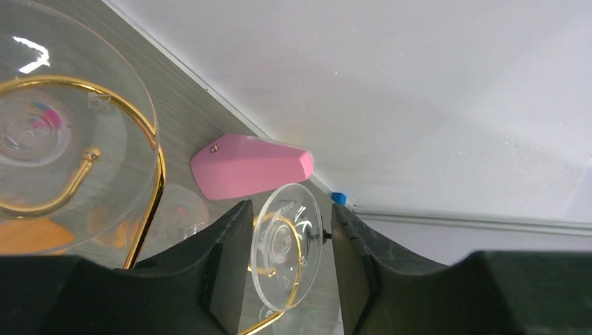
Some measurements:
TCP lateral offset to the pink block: Left: 7.8 cm
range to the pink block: 47.3 cm
